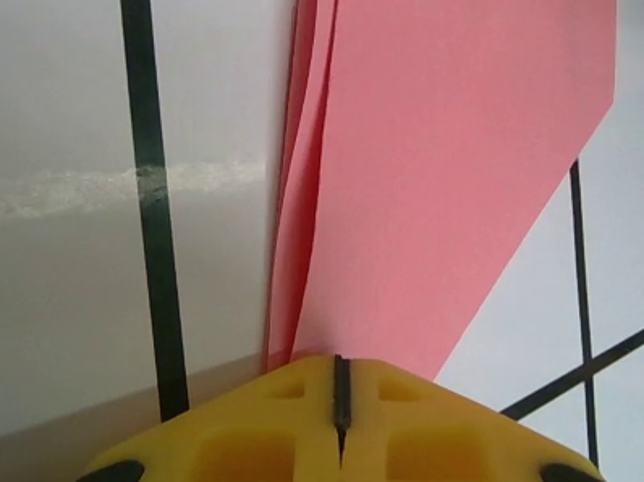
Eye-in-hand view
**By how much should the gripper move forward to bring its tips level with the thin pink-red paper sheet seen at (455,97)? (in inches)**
1.7 in

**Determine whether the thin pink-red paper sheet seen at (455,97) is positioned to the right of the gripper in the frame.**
yep

